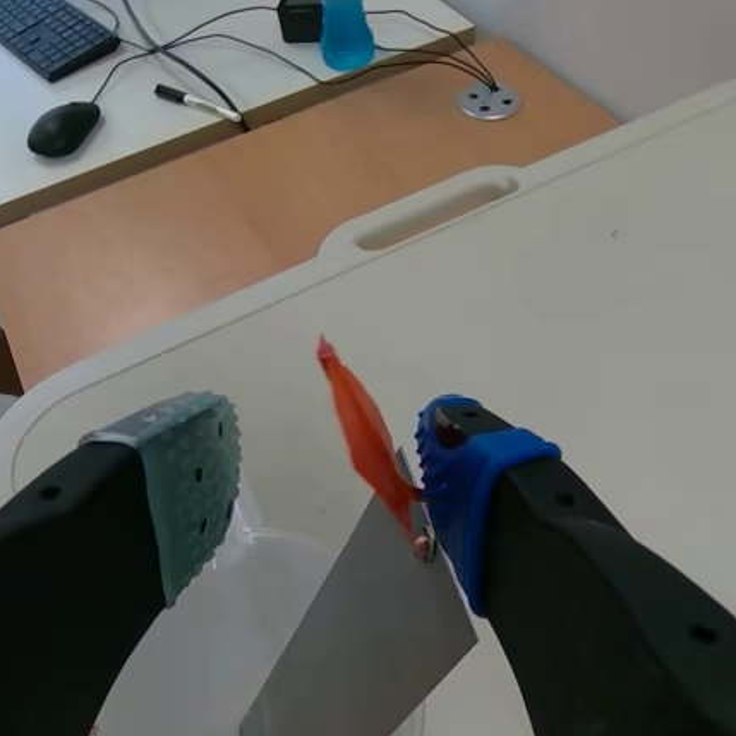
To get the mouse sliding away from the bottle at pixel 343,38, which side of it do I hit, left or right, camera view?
Right
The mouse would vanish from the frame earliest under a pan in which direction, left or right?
Right
